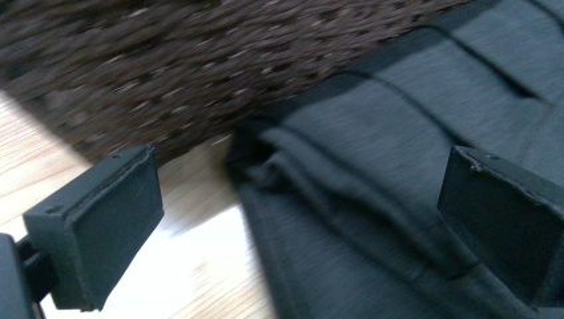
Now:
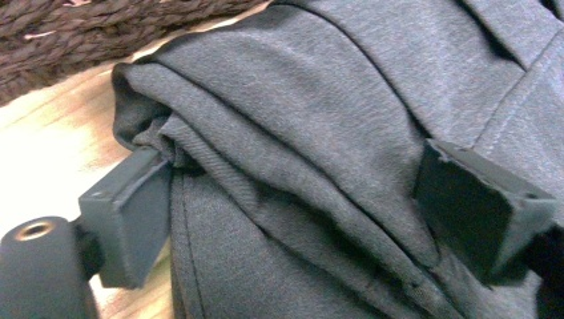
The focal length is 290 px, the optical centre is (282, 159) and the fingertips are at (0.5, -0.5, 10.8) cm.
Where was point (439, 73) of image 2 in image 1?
[475, 109]
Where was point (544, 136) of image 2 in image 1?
out of view
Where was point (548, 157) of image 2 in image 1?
out of view
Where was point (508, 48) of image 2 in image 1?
[532, 90]
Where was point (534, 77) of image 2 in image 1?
[560, 111]
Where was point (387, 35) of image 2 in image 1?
[423, 86]
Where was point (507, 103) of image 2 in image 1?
[540, 130]
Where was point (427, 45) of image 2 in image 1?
[459, 91]
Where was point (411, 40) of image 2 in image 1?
[445, 88]
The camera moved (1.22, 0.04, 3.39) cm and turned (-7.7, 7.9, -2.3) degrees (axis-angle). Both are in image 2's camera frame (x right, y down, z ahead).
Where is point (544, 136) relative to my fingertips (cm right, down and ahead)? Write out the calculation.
Match in image 1: out of view, so can't triangulate
Estimated depth ≈ 13.4 cm
Right of the camera ≈ 12.3 cm
Down from the camera ≈ -1.1 cm
Offset = (right, down, depth) − fingertips = (12.3, -1.1, 13.4) − (0.5, -0.5, 10.8) = (11.8, -0.6, 2.6) cm
Is that point where the fingertips would close? no
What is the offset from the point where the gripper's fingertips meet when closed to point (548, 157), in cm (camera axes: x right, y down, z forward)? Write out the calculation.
Match in image 1: out of view, so can't triangulate
Estimated depth ≈ 13.1 cm
Right of the camera ≈ 12.2 cm
Down from the camera ≈ -0.1 cm
Offset = (right, down, depth) − fingertips = (12.2, -0.1, 13.1) − (0.5, -0.5, 10.8) = (11.7, 0.4, 2.3) cm
Is that point where the fingertips would close? no
